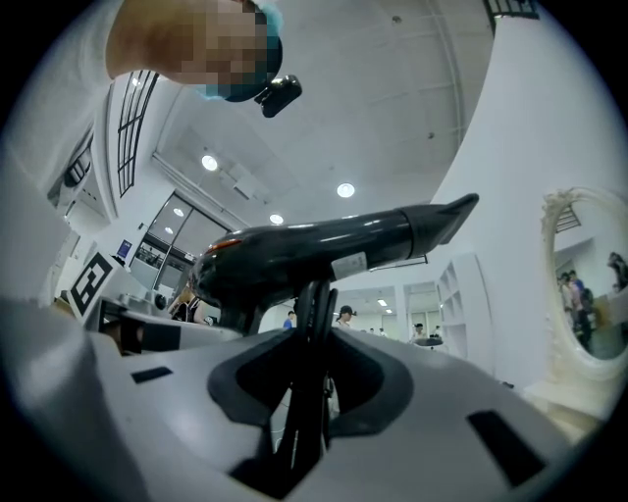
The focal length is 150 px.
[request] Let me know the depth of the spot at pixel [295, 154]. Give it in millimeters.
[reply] 3857 mm
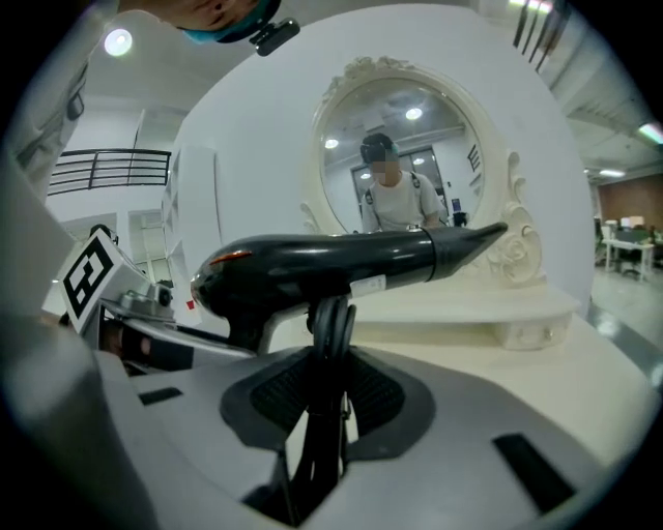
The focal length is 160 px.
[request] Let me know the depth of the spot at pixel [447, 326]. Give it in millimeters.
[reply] 255 mm
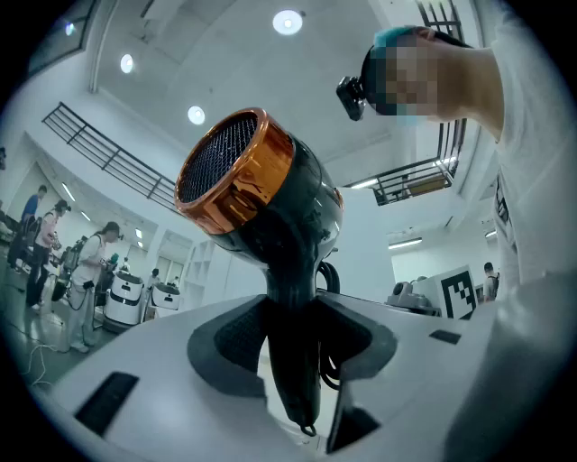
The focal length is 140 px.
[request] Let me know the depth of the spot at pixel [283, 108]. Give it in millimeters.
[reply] 2971 mm
